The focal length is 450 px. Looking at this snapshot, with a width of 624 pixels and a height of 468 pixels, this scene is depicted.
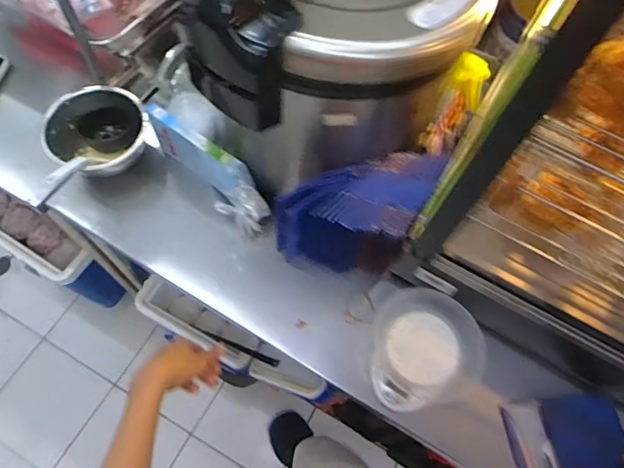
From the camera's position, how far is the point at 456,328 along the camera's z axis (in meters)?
0.69

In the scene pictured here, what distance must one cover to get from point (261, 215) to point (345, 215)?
172 mm

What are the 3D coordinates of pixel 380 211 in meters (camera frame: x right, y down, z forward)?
(0.093, -0.031, 0.611)

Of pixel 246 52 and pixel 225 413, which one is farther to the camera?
pixel 225 413

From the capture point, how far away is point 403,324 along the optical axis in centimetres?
68.1

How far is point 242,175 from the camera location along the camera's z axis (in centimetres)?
70.5

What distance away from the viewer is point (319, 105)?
24.69 inches

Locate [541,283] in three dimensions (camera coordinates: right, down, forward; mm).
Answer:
(333, 71, 648)

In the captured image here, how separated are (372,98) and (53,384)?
4.823 feet

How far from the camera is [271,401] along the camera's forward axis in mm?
1458

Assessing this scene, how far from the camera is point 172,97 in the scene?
2.821ft

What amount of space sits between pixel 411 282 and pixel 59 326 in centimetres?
135.8

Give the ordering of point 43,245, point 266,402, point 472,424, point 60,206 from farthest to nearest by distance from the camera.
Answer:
point 266,402 → point 43,245 → point 60,206 → point 472,424

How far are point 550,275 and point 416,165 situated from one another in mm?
249

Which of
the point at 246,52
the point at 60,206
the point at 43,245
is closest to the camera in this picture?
the point at 246,52

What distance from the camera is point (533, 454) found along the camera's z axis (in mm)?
629

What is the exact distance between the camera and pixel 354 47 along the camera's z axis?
505 mm

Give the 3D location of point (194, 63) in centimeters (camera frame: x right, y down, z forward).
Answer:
(-14.4, -20.9, 54.9)

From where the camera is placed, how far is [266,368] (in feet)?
3.17

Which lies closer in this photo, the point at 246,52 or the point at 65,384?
the point at 246,52

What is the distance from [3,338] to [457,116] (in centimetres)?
161.9

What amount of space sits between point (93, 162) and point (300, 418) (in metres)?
1.02
